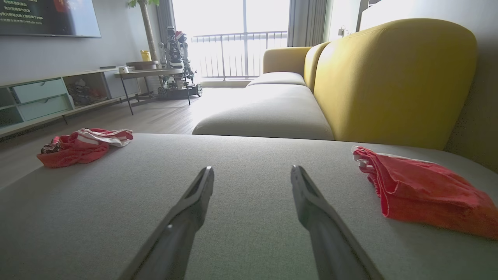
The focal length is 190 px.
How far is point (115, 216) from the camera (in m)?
0.280
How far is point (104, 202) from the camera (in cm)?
30.8
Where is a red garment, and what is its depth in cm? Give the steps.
Location: (78, 148)
Edges: (80, 129), (89, 161)
Apparent span = √((89 − 80)² + (161 − 129)²) = 33 px
Actual span ≈ 7.7 cm
Depth = focal length × actual span ÷ apparent span = 190 × 7.7 ÷ 33 = 44.3 cm
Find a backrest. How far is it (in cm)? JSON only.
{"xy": [395, 70], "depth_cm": 48.1}
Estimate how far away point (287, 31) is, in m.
3.285
